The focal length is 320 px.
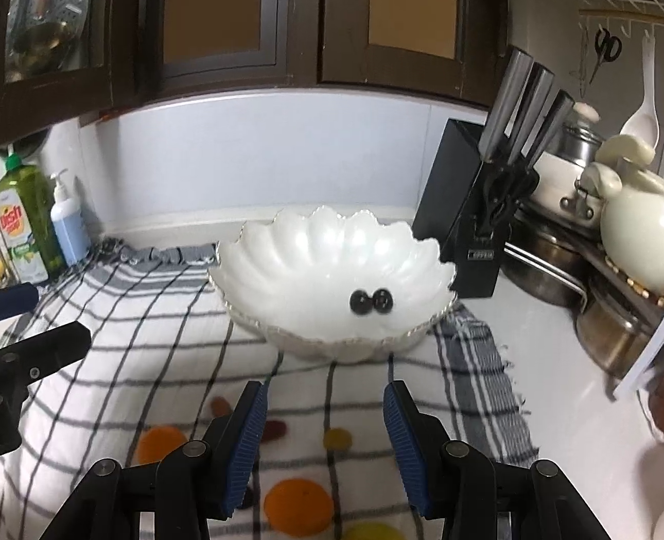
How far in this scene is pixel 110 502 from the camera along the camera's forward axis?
4.5 cm

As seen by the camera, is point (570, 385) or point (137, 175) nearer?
point (570, 385)

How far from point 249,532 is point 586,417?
0.360m

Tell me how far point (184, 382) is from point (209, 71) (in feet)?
1.812

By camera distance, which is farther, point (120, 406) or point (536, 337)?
point (536, 337)

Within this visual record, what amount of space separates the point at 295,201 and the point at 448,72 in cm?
37.7

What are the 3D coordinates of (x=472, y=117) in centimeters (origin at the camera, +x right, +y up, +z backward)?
(24.1, 26.9, -46.6)

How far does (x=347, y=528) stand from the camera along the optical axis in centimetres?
17.1

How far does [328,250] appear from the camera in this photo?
471mm

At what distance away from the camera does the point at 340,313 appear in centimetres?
37.1

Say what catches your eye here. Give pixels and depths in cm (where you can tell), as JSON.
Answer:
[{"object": "checked cloth", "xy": [156, 340], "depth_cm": 32.4}, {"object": "white scalloped glass bowl", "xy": [300, 257]}]

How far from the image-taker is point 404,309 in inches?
14.46

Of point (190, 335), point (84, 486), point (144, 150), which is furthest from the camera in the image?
point (144, 150)

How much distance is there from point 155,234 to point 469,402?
0.532m

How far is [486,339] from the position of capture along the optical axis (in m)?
0.346

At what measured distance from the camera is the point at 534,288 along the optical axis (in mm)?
429

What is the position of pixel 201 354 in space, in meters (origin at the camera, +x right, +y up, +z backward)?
(-0.141, -0.089, -0.313)

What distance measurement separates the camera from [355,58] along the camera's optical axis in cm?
45.5
